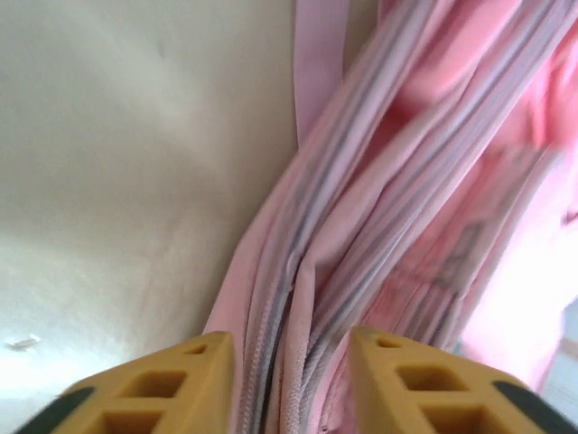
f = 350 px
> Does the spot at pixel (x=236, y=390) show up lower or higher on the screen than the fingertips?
lower
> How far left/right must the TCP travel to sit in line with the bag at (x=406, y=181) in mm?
37 mm right
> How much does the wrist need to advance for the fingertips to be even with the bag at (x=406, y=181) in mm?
34 mm
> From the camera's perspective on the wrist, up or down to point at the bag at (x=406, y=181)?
up
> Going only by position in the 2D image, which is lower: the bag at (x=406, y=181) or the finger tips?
the finger tips
